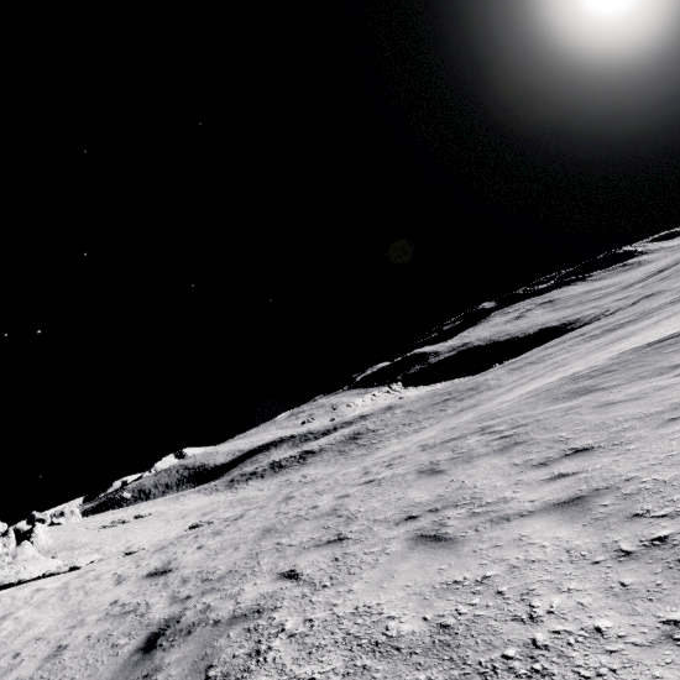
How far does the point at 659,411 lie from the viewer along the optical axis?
6337 millimetres

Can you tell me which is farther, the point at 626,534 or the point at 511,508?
the point at 511,508

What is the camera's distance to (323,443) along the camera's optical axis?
68.7 meters

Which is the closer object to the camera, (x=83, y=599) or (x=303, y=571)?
(x=303, y=571)

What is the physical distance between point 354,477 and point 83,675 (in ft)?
29.2

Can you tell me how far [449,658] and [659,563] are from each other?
4.86 ft

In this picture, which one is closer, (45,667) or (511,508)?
(511,508)

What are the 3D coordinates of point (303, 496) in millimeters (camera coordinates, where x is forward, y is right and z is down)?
(14028, -1253, 5453)

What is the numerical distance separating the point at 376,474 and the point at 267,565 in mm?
5550

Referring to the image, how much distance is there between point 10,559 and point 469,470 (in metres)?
28.1

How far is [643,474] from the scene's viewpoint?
4.03m

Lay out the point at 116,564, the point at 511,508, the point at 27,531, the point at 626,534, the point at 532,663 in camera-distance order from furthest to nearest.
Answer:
1. the point at 27,531
2. the point at 116,564
3. the point at 511,508
4. the point at 626,534
5. the point at 532,663

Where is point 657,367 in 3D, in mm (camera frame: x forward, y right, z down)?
(10669, 8621, 770)

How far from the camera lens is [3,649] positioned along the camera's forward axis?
7873 millimetres

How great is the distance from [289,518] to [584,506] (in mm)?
7557

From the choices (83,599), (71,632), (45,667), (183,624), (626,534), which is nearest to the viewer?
(626,534)

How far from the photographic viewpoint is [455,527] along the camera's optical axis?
5074 mm

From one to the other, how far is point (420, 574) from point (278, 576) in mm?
2956

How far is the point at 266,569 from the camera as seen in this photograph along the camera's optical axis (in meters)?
6.77

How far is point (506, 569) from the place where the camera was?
3395 mm

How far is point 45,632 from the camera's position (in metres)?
8.10

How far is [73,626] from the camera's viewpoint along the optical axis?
25.6ft

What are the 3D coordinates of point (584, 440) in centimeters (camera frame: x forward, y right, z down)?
(653, 402, 166)
